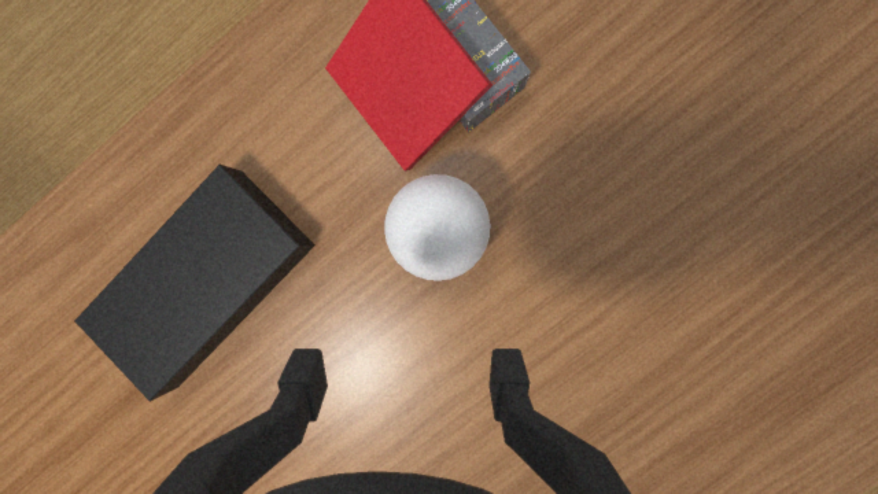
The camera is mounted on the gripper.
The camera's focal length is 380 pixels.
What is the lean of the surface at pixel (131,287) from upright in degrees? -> 90°
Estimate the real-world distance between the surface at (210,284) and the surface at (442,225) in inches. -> 6.7 in
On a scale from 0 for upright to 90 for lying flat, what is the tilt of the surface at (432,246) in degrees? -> 69°
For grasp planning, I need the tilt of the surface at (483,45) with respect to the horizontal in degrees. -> 0°
